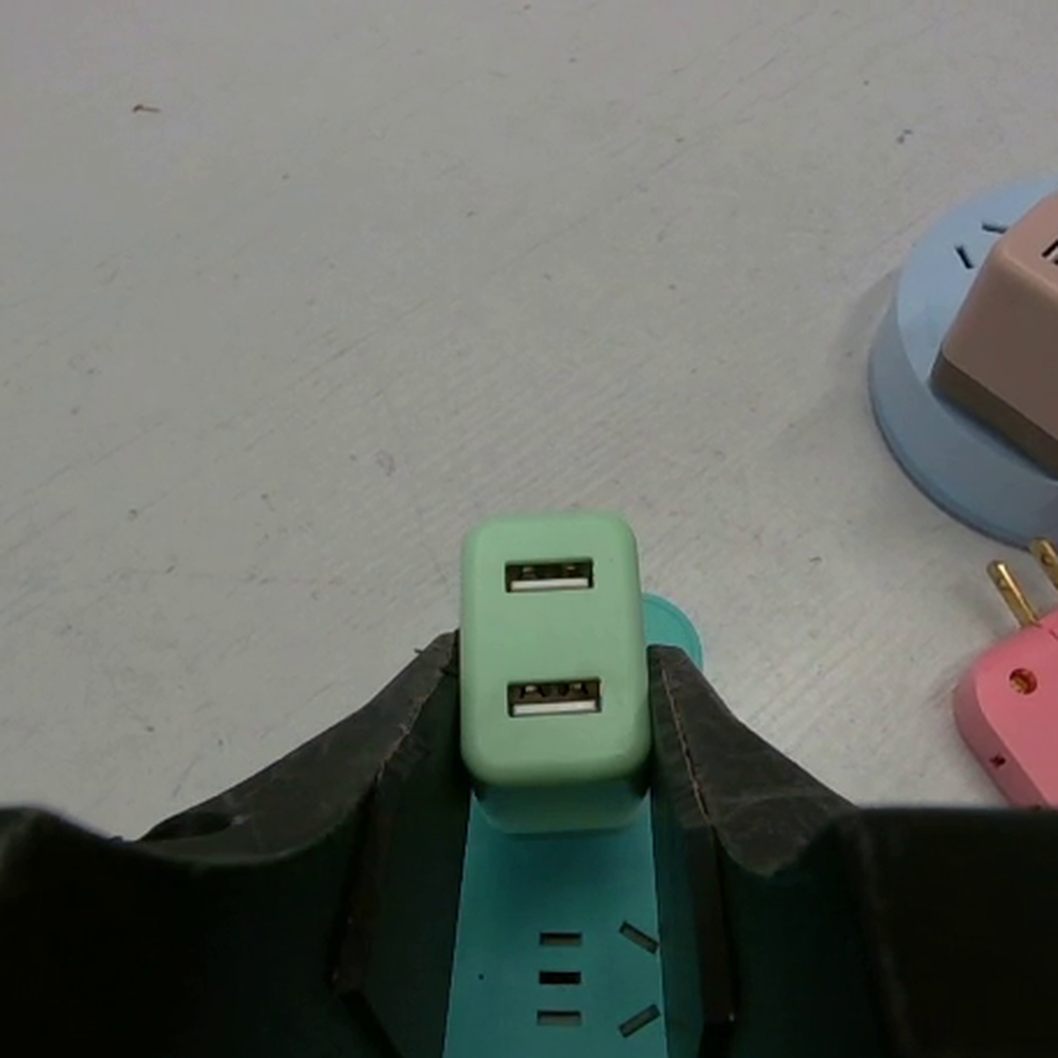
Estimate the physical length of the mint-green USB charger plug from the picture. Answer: 4.6 cm.
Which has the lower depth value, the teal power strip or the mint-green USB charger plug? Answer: It's the mint-green USB charger plug.
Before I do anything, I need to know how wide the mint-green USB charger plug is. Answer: roughly 2.5 cm
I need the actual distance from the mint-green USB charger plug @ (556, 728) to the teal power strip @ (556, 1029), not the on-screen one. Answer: Looks like 6.9 cm.
